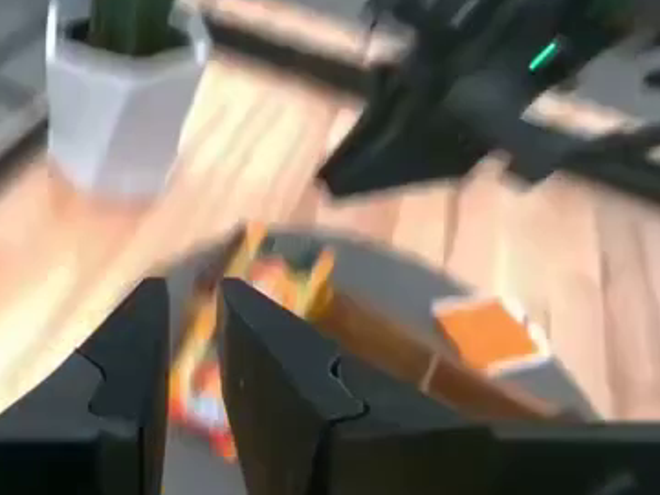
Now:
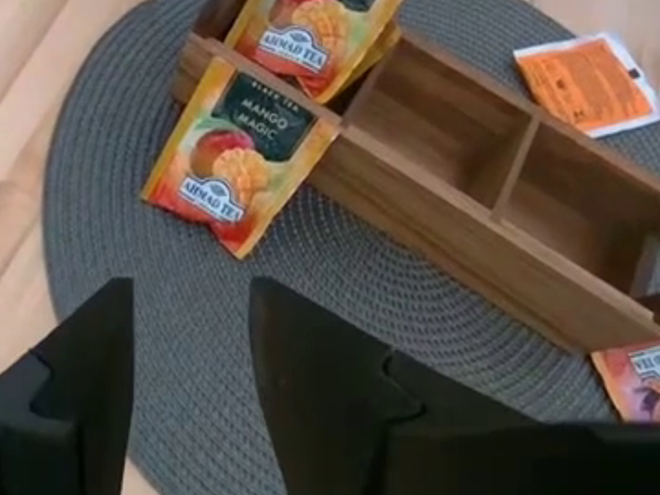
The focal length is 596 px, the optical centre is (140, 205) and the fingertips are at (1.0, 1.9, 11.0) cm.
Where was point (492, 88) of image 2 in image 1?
[402, 330]
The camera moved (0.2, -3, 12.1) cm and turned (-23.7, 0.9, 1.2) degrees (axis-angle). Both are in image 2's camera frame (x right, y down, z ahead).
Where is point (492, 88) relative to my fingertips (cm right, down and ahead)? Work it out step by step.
In image 1: (402, 330)
Lens distortion: small
Without the rotation = (402, 330) rotated by (23.7, -0.9, -1.2) degrees = (391, 74)
Disparity in x = 391 - 492 = -101 px
Pixels from centre = 391 - 140 = 251 px
Depth = (focal length * move right - pixels from centre * move ahead) / disparity = (596 * 0.2 - 251 * 12.1) / (-101) = (119.2 - 3037.1) / (-101) = -2917.9 / (-101) = 28.9 cm
Right of the camera ~ 17.3 cm
Down from the camera ~ -5.7 cm
From the fingertips = (right, down, depth) - fingertips = (17.3, -5.7, 28.9) - (1.0, 1.9, 11.0) = (16.3, -7.6, 17.9) cm
Would closing now pinch that exact spot? no
